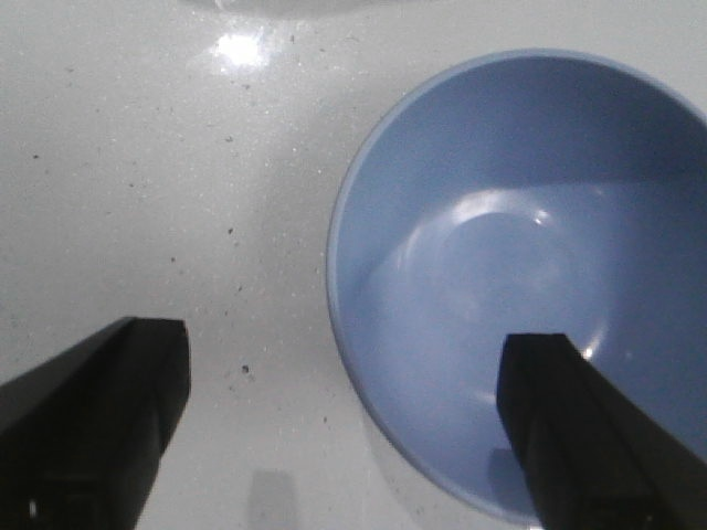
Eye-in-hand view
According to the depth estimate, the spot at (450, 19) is 23.0 centimeters from the camera.
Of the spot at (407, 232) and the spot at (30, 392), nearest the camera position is the spot at (30, 392).
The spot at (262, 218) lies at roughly 21.2 centimeters from the camera.
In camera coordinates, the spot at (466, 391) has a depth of 19.7 centimeters.
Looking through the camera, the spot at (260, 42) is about 22.5 centimeters away.
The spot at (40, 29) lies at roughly 22.2 centimeters from the camera.
